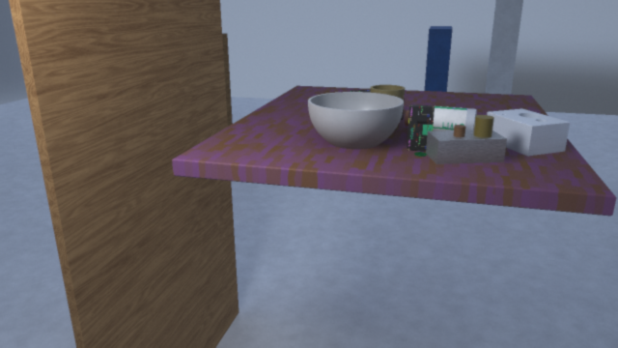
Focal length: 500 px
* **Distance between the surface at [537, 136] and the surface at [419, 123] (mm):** 193
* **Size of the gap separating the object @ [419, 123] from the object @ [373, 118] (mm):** 14
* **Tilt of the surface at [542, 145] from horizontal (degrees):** 90
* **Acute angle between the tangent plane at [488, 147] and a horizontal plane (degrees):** 90
